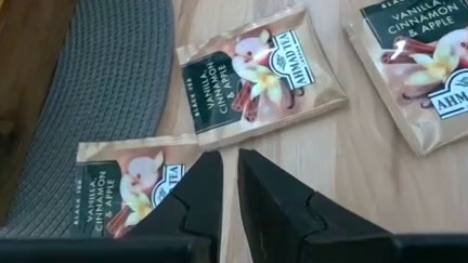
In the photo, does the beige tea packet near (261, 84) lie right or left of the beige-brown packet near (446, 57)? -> Left.
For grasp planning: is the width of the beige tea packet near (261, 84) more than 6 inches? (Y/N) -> N.
